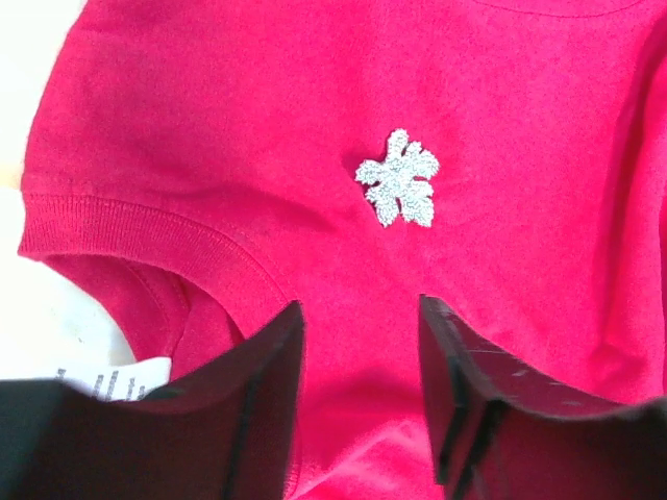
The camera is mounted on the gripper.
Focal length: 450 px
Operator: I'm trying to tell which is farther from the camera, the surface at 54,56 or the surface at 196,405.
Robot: the surface at 54,56
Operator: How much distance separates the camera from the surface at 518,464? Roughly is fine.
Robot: about 7 cm
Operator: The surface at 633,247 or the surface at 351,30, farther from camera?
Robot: the surface at 633,247
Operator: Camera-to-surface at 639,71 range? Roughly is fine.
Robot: about 20 cm
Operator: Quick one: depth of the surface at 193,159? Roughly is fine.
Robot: about 17 cm
